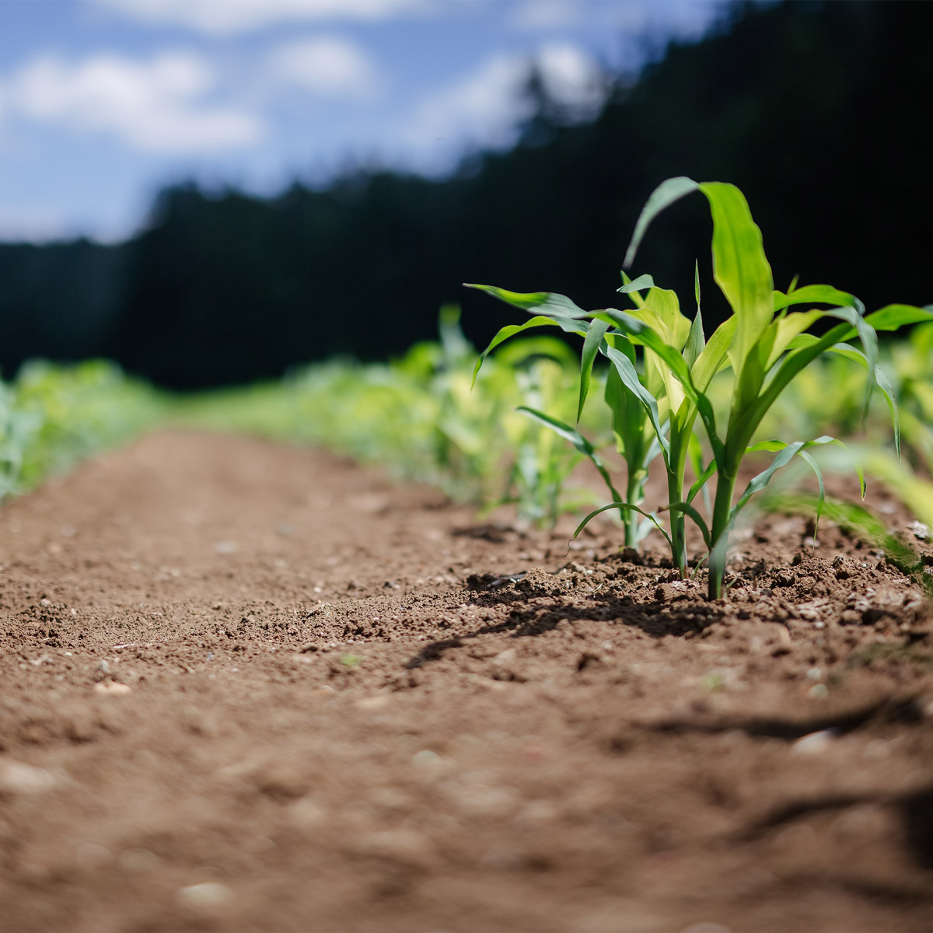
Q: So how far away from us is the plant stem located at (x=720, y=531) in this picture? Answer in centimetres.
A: 59.5cm
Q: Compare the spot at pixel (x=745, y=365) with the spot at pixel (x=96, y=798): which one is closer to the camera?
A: The spot at pixel (x=96, y=798)
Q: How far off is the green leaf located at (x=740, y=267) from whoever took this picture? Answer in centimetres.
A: 53.6cm
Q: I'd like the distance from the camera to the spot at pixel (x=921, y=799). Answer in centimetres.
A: 38.8cm
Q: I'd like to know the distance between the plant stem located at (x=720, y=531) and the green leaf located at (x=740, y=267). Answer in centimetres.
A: 16.0cm
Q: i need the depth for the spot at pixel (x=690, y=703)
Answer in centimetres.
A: 46.8cm
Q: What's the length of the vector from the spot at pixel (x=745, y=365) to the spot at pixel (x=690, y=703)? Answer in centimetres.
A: 19.9cm
